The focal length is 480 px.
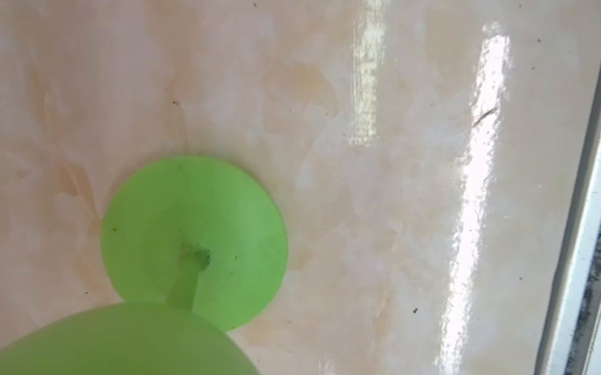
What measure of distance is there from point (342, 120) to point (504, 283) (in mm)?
97

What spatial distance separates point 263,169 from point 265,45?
0.044 m

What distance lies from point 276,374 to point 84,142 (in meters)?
0.126

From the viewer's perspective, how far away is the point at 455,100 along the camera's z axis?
191 mm

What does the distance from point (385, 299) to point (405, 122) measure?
72mm

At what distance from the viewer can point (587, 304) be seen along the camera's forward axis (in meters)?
0.209

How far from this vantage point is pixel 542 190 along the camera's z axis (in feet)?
0.644

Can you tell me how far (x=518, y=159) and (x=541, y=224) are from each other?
2.9 centimetres

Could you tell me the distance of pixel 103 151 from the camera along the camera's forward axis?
0.655 feet

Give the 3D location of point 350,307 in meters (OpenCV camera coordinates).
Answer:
(0.022, 0.051, 0.210)

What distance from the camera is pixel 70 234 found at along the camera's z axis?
20.7 cm

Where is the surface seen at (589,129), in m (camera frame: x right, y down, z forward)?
(0.117, -0.021, 0.195)

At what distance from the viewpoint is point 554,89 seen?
0.619ft

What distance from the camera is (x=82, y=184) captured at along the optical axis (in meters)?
0.203

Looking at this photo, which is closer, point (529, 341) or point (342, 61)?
point (342, 61)

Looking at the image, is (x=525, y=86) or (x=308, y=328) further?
(x=308, y=328)

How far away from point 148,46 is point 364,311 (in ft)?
0.442

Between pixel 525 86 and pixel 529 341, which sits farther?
pixel 529 341

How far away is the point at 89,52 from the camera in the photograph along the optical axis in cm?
19.2

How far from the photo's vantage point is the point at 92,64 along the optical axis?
0.193 m

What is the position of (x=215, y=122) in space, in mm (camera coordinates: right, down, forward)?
(-34, -23, 196)
